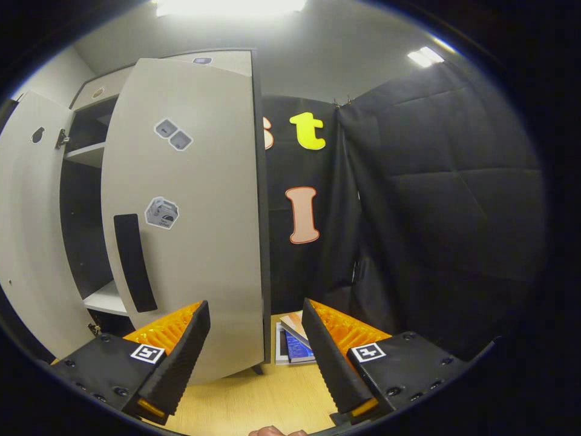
far object the point at <365, 140> vs the point at <100, 294>: point at <365, 140>
far object the white shelf @ <106, 300> vs the point at <279, 172>: point at <279, 172>
far object the point at <195, 249> vs the point at <289, 83>: point at <289, 83>
far object the point at <229, 202> vs the point at <398, 299>: point at <398, 299>
estimated 3D distance, the point at <398, 299> to the white shelf @ <106, 300> (mm): 1099
Distance (the point at <229, 202>, the point at <365, 140>) (mm): 869
dist the point at <195, 249> to the point at <279, 172> (mm): 675
